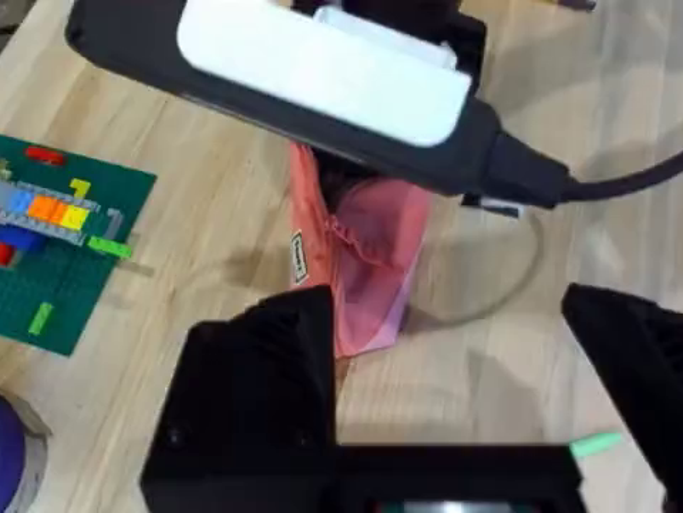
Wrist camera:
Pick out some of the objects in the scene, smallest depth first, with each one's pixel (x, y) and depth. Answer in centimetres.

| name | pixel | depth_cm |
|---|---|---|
| pink fabric pouch | [313, 207] | 32.7 |
| green marker | [582, 448] | 34.8 |
| red lego brick | [50, 157] | 44.0 |

